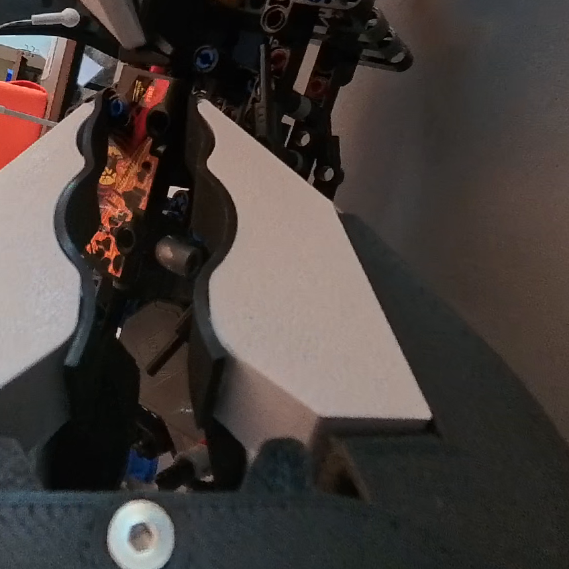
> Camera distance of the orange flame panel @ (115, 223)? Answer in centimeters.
13.6 cm, roughly.
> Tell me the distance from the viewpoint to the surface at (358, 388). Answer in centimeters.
It's 7.5 cm away.
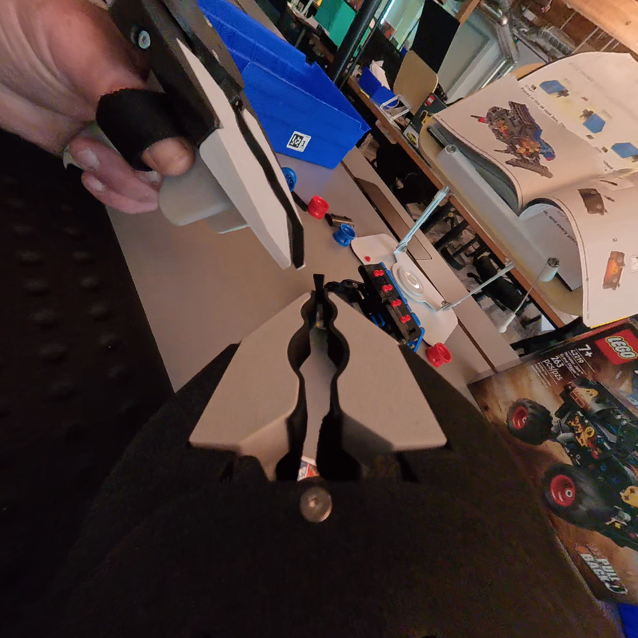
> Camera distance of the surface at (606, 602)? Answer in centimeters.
31.5 cm, roughly.
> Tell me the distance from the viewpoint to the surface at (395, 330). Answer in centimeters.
It's 22.9 cm away.
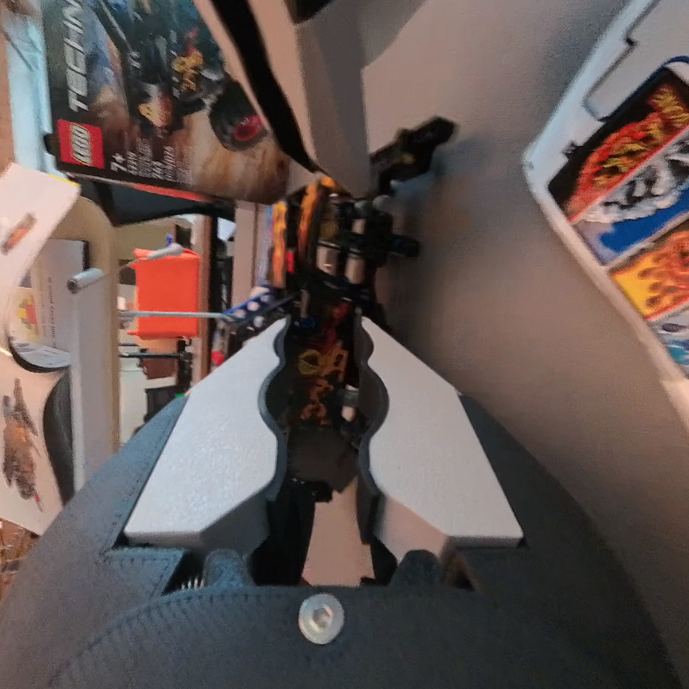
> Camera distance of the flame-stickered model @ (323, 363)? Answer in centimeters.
15.7 cm, roughly.
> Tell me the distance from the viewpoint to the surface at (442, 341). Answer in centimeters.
It's 16.0 cm away.
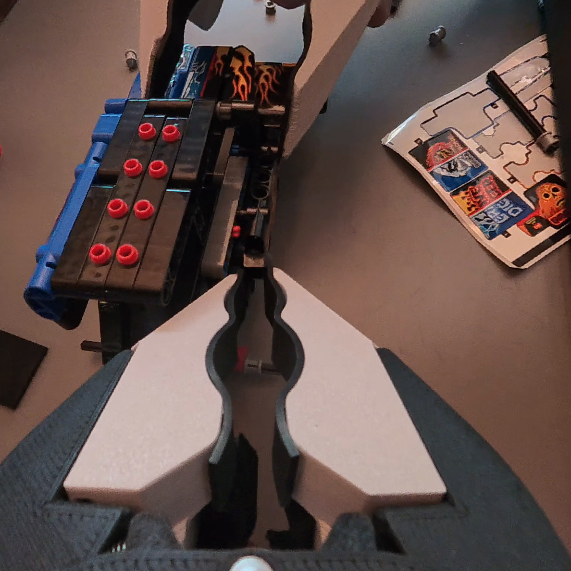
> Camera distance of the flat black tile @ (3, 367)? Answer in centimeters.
17.6 cm, roughly.
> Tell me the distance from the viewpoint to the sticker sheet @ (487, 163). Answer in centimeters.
It's 23.0 cm away.
